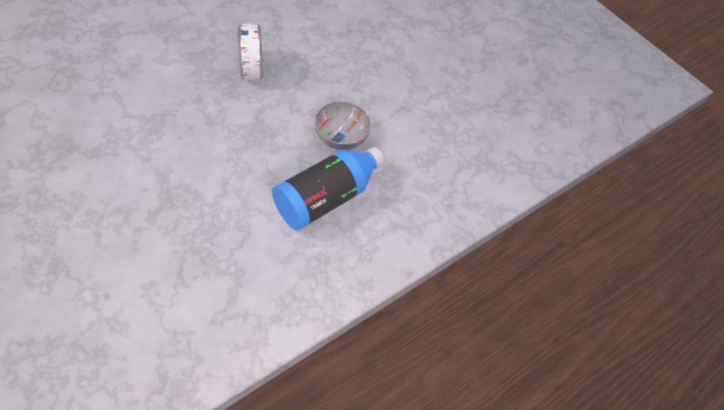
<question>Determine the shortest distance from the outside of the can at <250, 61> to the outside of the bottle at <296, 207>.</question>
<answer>19 centimetres</answer>
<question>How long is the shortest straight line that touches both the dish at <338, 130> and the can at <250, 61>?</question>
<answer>11 centimetres</answer>
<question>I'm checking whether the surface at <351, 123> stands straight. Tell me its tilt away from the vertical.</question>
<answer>89 deg</answer>
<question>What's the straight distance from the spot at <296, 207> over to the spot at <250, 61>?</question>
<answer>27 centimetres</answer>
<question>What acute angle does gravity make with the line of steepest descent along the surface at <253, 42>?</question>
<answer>62 deg</answer>
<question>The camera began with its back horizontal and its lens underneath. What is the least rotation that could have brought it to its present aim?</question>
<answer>34 deg</answer>
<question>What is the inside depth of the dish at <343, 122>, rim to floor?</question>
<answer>2 centimetres</answer>
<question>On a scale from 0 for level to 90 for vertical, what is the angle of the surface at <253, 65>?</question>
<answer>76 deg</answer>
